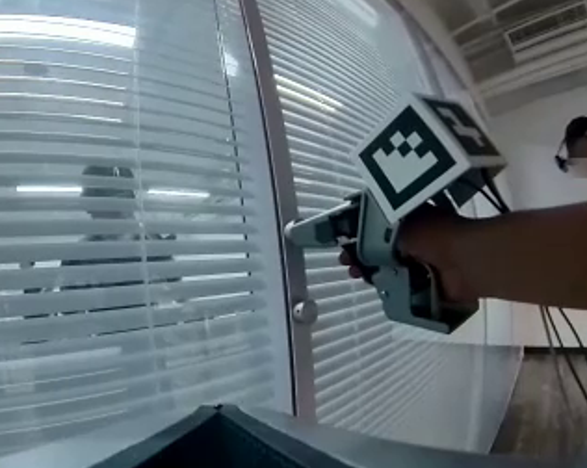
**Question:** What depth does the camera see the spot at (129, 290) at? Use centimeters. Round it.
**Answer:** 21 centimeters

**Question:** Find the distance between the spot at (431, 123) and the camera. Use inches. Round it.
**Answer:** 7 inches

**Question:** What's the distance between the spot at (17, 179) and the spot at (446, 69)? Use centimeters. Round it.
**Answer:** 204 centimeters

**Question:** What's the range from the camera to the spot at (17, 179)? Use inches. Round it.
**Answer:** 6 inches

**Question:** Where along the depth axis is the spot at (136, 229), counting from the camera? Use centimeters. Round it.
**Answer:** 23 centimeters

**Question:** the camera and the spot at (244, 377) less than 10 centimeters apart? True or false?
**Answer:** false

